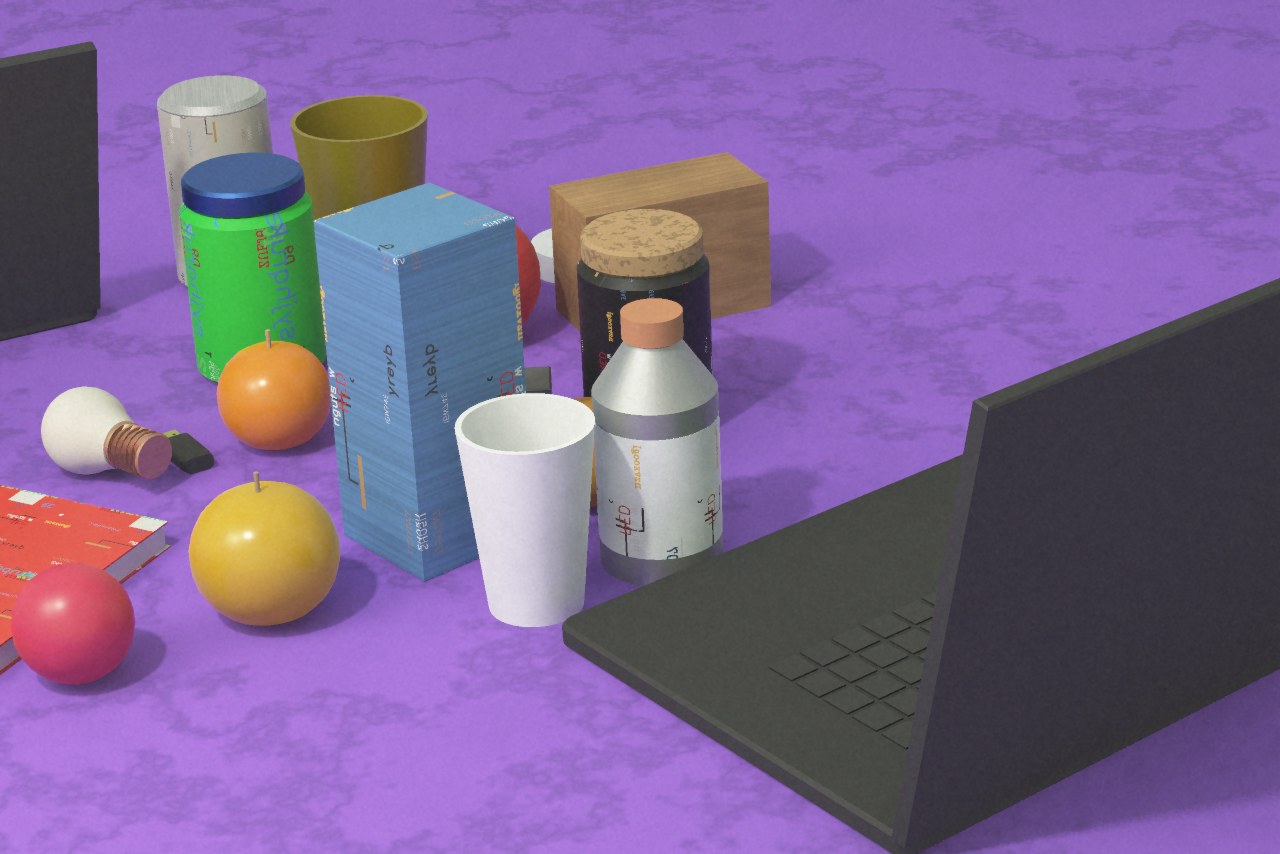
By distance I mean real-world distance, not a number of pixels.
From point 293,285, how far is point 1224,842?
654 mm

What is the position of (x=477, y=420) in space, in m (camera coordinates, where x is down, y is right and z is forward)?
(-0.003, -0.078, 1.359)

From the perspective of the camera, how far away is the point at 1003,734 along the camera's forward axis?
46.08 inches

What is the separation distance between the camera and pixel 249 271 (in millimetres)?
1579

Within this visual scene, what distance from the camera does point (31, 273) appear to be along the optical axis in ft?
5.484

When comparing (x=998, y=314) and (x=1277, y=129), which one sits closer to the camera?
(x=998, y=314)

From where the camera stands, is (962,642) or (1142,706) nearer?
(962,642)

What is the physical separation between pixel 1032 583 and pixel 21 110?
2.375 ft

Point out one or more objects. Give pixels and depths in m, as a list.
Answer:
- USB stick (189, 453): 1.525 m
- ball (73, 623): 1.297 m

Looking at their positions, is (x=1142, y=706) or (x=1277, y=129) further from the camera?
(x=1277, y=129)

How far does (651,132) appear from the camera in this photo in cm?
197.7

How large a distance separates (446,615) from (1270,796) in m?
0.404

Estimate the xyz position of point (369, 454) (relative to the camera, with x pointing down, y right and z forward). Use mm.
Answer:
(14, -134, 1407)

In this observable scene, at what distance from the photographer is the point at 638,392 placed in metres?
1.354

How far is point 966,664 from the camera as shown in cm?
112.4

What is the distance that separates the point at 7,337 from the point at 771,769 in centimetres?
66.7

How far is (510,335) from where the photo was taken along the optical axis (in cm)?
139.2

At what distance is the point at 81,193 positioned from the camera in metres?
1.649
